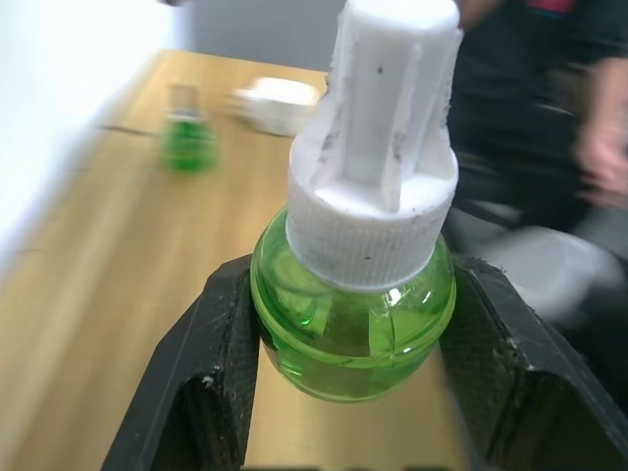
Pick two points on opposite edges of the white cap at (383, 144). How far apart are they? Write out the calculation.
Real span ≈ 2.4 cm
Opposite edges: (294, 141), (450, 147)
Apparent span = sqrt((450 - 294)^2 + (147 - 141)^2) = 156 px
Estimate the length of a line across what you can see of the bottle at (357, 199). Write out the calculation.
Real span ≈ 2.5 cm
Opposite edges: (288, 198), (451, 202)
Apparent span = sqrt((451 - 288)^2 + (202 - 198)^2) = 163 px
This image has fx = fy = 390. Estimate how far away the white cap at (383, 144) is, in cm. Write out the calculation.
Distance = focal length * real span / apparent span = 390 * 2.4 / 156 = 6.0 cm
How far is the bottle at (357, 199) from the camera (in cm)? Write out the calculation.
Distance = focal length * real span / apparent span = 390 * 2.5 / 163 = 6.0 cm
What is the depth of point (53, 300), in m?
0.252
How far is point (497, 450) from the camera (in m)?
0.065
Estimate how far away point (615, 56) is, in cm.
81.1
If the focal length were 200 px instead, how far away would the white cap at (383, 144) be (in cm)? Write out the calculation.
Distance = focal length * real span / apparent span = 200 * 2.4 / 156 = 3.1 cm
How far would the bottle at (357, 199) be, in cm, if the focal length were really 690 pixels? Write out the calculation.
Distance = focal length * real span / apparent span = 690 * 2.5 / 163 = 10.6 cm
